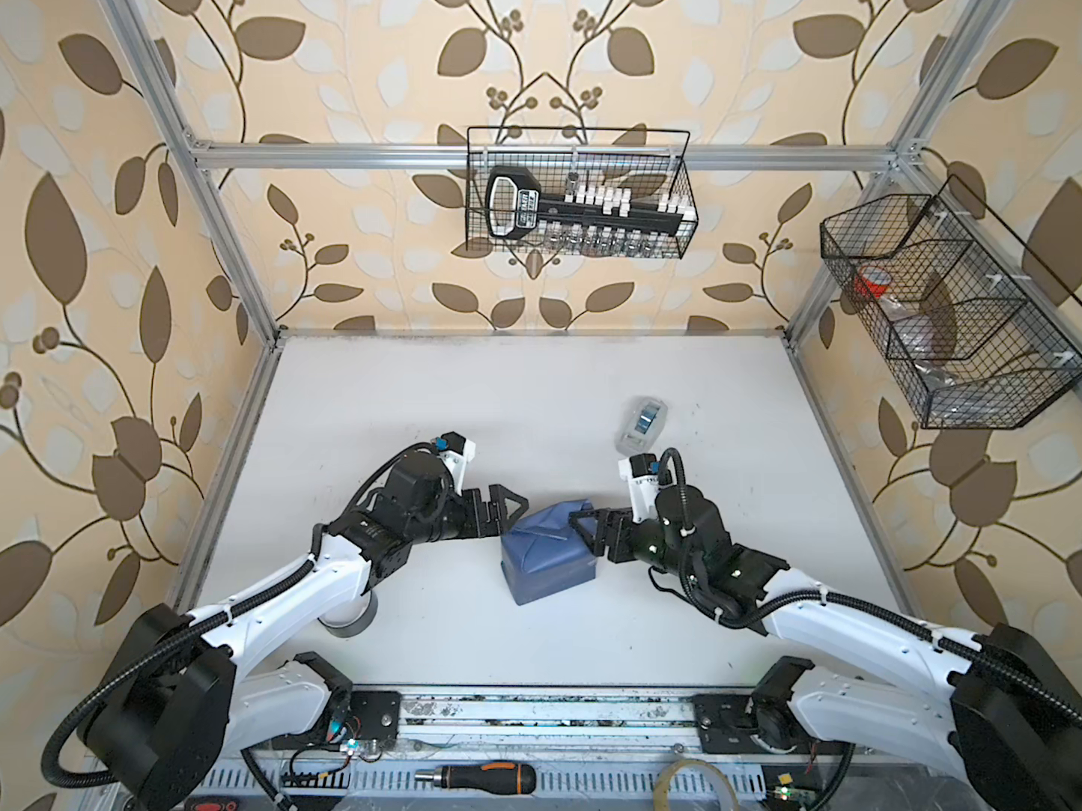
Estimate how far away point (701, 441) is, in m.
1.052
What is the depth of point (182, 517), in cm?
95.7
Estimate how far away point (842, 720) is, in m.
0.580
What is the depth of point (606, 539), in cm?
74.2
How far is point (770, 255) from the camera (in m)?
1.099
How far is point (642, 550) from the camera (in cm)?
71.9
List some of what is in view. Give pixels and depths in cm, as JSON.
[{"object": "black socket set rail", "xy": [584, 215], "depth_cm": 85.5}, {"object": "black orange screwdriver", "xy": [518, 778], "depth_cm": 68.9}, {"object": "clear tape roll", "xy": [667, 776], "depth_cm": 70.7}]
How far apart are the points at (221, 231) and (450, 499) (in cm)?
70.4
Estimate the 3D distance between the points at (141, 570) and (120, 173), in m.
0.590
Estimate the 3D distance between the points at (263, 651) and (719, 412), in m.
0.905
